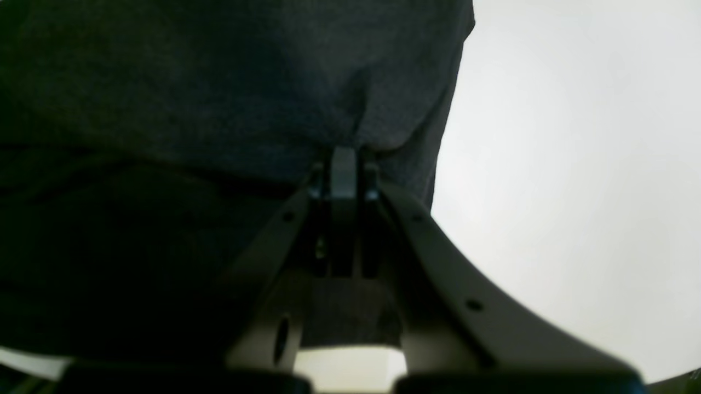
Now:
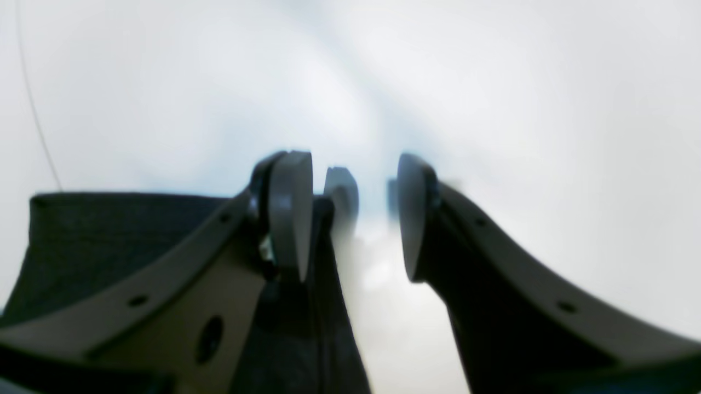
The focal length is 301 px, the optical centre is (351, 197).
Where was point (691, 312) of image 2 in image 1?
[692, 218]
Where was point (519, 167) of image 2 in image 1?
[615, 52]
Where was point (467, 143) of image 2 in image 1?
[584, 15]
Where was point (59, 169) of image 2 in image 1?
out of view
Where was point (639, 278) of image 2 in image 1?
[667, 176]
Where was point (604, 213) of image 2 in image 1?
[660, 114]
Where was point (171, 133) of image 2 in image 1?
out of view
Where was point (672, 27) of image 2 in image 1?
out of view
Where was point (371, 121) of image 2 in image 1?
out of view
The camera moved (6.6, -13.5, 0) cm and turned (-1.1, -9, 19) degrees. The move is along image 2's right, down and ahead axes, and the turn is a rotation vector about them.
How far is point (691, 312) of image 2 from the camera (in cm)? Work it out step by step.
In image 1: (692, 218)
Lens distortion: too large to triangulate
Depth ≈ 16.3 cm
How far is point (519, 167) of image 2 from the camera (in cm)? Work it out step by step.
In image 1: (615, 52)
Lens distortion: small
Without the rotation = (615, 52) rotated by (1.1, 9, -19) degrees = (637, -79)
Parallax in y = -79 − 167 = -246 px
Pixels from centre = -79 − 197 = -276 px
Depth = (focal length × move down − pixels from centre × move ahead) ÷ parallax = (301 × (-13.5) − (-276) × 0) ÷ (-246) = (-4063.5 − 0) ÷ (-246) = -4063.5 ÷ (-246) = 16.5 cm
